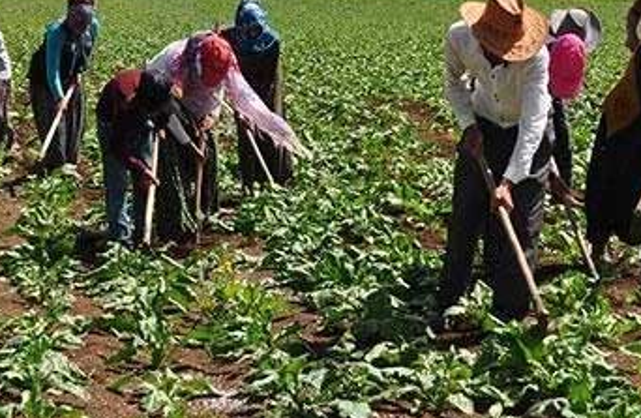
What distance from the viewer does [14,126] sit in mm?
16304

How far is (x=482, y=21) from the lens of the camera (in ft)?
23.6

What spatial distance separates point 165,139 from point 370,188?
2.90 m

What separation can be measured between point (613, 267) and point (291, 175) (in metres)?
3.88

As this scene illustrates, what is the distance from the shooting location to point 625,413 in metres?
6.20

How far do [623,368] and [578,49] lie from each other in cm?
248

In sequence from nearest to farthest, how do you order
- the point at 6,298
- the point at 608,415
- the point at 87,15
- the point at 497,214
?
the point at 608,415
the point at 497,214
the point at 6,298
the point at 87,15

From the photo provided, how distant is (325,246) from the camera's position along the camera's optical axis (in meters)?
9.83

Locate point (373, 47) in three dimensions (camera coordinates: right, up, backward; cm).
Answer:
(139, 419, -3354)

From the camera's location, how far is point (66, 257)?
9360 millimetres

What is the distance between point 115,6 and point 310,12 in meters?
8.94

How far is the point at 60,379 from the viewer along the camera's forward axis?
676 cm

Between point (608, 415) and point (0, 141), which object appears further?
point (0, 141)

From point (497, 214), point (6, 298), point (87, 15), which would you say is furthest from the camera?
point (87, 15)

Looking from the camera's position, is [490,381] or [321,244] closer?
[490,381]

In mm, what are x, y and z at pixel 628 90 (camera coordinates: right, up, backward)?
(2143, 822, -9039)

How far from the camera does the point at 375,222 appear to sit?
10.7 metres

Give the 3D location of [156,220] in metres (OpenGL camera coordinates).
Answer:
(-1.30, -0.09, -10.27)

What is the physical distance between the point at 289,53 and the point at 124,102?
21867 mm

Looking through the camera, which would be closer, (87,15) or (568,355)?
(568,355)

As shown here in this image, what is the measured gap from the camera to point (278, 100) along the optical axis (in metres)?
11.7

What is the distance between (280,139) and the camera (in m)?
10.5

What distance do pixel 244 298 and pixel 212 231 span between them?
2.55m
